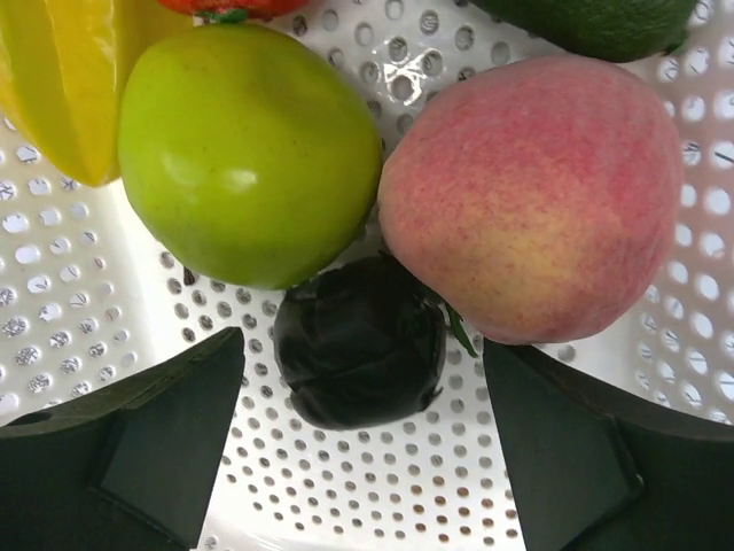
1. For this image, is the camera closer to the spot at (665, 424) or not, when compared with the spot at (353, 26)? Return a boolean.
true
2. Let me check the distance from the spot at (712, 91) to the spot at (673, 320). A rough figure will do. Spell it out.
six centimetres
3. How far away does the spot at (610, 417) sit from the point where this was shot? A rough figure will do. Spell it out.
eight centimetres
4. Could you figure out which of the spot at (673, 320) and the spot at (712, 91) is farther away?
the spot at (673, 320)
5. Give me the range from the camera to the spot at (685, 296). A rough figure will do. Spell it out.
thirteen centimetres
